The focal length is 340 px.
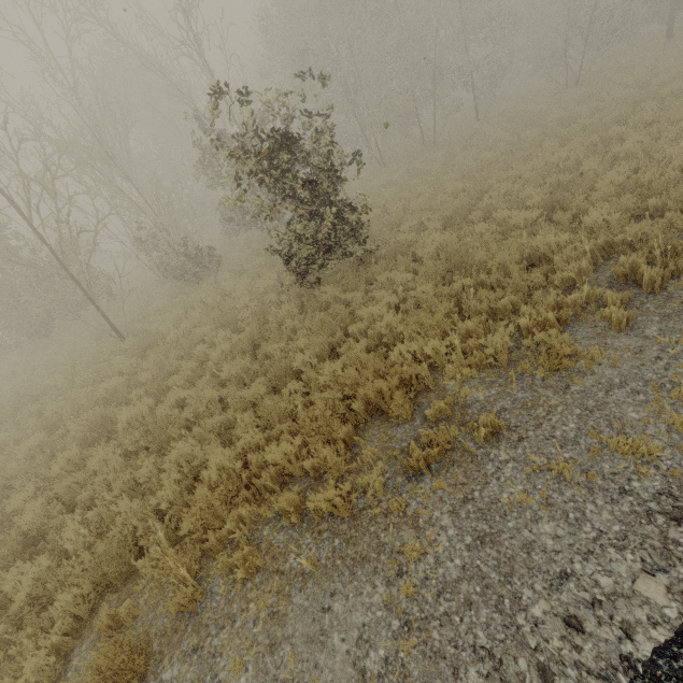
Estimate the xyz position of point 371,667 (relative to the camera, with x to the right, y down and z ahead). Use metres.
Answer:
(0.25, 2.73, 2.88)

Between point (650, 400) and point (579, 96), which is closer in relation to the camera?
point (650, 400)

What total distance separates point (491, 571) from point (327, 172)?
7.16 metres

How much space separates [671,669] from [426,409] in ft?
10.1

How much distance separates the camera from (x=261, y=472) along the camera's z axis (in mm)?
5191

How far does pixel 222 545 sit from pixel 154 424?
3169 millimetres

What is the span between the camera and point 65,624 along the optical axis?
4.11m

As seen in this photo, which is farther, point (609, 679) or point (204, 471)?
point (204, 471)

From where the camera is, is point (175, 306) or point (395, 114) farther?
point (395, 114)

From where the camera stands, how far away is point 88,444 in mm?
7932

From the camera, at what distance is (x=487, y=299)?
6165 millimetres

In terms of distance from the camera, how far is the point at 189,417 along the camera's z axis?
685 cm

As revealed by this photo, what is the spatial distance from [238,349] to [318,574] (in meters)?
5.62

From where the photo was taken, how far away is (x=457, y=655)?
274 centimetres

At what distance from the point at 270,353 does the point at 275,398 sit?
222cm

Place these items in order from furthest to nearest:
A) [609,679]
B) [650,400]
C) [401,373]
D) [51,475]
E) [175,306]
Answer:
[175,306] > [51,475] > [401,373] > [650,400] > [609,679]

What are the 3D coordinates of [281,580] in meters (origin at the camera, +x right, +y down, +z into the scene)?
(-0.66, 2.60, 3.74)

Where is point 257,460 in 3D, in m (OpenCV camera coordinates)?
(-1.26, 1.80, 5.18)

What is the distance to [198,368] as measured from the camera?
347 inches

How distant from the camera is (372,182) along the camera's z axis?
62.9ft

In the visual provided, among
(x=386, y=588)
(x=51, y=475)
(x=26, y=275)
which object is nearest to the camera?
(x=386, y=588)

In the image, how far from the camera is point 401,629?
9.86 feet

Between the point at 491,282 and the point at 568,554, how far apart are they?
5155 mm
